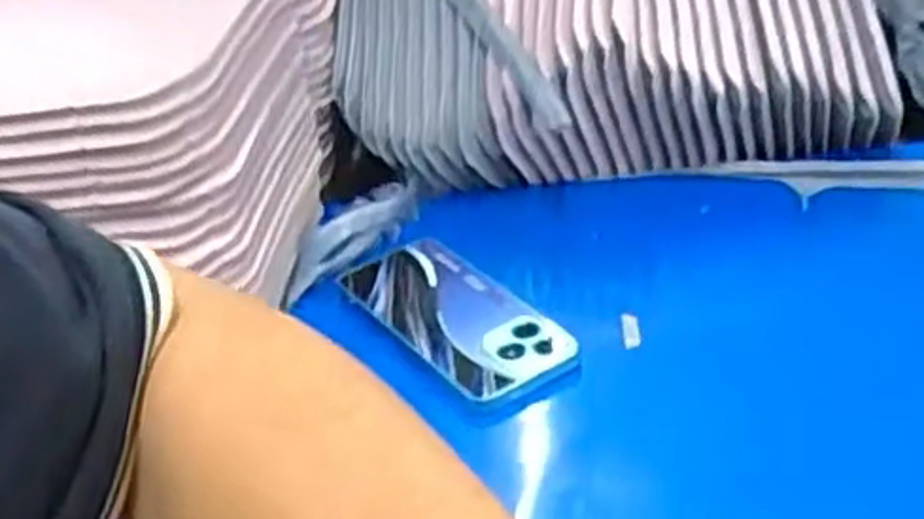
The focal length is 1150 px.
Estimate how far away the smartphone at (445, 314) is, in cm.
71.3
